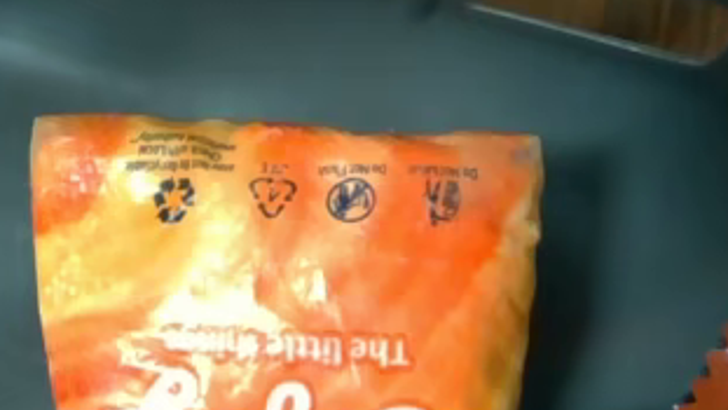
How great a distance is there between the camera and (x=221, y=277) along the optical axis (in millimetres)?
68

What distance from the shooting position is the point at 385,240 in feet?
0.227

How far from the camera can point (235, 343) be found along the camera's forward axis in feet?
0.223

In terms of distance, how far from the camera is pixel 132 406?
68 mm

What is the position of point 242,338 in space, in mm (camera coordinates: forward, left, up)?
(68, 11, -12)

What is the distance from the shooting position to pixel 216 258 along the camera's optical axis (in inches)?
2.68

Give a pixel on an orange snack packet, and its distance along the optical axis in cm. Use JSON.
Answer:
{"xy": [291, 359], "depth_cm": 6.8}

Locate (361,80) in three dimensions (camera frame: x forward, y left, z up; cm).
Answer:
(9.9, 0.1, 1.6)

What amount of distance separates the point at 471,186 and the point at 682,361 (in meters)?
0.046

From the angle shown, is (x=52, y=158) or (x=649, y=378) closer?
(x=52, y=158)

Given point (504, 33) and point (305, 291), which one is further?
point (504, 33)

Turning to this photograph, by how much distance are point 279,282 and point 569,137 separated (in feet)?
0.156

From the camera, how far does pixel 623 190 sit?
0.322 feet

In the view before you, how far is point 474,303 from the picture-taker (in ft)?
0.231

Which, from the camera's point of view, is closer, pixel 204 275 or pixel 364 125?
pixel 204 275

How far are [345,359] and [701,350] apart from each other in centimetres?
5.2

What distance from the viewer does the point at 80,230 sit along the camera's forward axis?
0.222 feet

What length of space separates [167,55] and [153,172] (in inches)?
1.51
